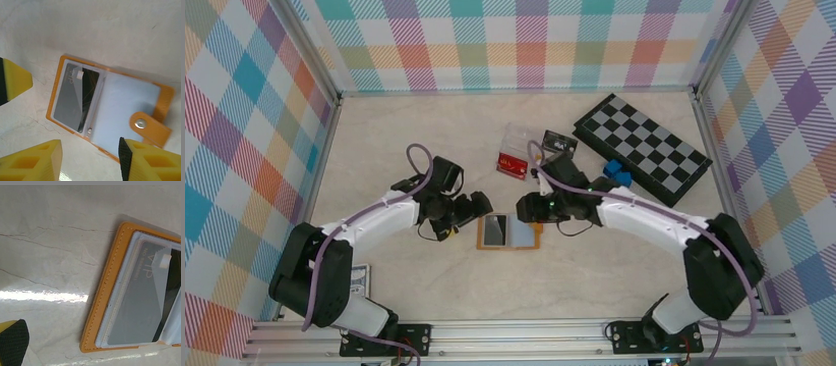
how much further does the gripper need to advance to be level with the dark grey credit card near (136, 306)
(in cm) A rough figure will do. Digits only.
5
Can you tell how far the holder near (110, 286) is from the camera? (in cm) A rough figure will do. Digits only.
14
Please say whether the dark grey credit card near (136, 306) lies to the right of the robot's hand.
yes
